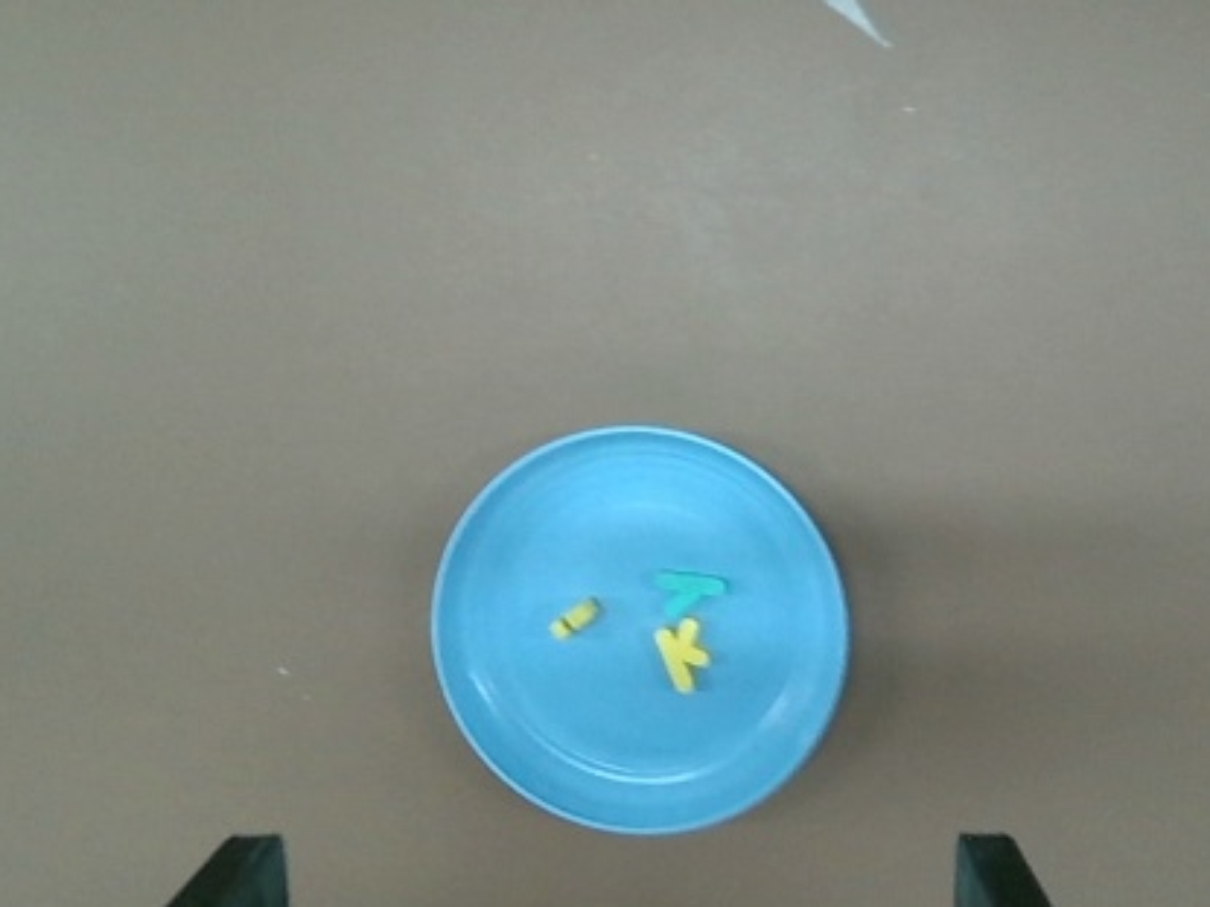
### Ignore everything else; how wide is the blue plate at pixel (581, 718) (inches)?
7.8in

